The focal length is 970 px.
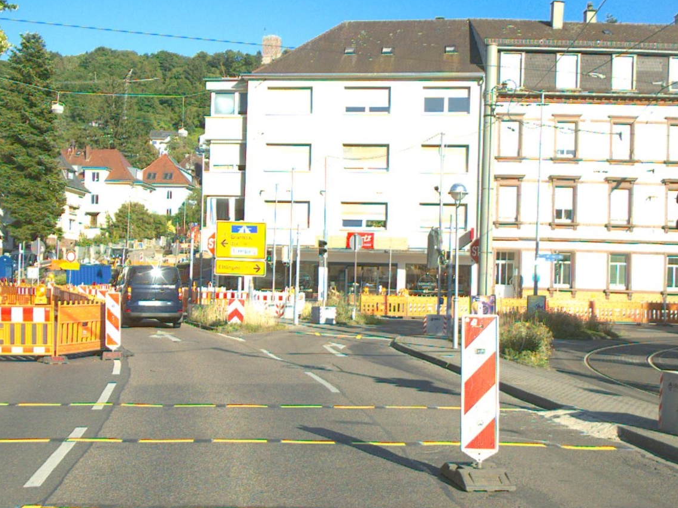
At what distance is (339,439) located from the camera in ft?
31.3

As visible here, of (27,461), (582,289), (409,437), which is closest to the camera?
(27,461)

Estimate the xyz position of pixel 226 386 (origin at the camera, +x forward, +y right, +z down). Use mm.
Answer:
(14192, -1664, 1864)

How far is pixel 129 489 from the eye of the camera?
22.8 feet

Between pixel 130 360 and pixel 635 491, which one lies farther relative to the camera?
pixel 130 360

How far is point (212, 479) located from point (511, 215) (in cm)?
4599

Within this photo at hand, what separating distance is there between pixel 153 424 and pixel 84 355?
978 cm

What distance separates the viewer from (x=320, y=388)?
1408cm

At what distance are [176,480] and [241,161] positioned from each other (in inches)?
1866

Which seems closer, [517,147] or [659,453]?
[659,453]

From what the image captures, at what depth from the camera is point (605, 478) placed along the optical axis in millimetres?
7873

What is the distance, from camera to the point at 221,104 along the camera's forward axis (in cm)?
5436

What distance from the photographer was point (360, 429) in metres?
10.1

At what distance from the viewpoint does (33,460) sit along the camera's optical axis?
802cm

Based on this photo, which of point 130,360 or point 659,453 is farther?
point 130,360

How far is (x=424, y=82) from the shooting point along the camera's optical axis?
172ft

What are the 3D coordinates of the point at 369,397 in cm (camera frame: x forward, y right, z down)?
(1315, 41, 186)

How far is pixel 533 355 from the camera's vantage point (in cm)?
1949

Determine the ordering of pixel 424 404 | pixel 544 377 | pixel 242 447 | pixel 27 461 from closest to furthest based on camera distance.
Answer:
pixel 27 461, pixel 242 447, pixel 424 404, pixel 544 377

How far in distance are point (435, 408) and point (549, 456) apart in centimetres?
325

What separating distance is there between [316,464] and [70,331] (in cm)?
1126

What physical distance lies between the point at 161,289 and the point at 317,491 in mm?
24285

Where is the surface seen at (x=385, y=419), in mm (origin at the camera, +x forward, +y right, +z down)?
(10932, 524, 1791)
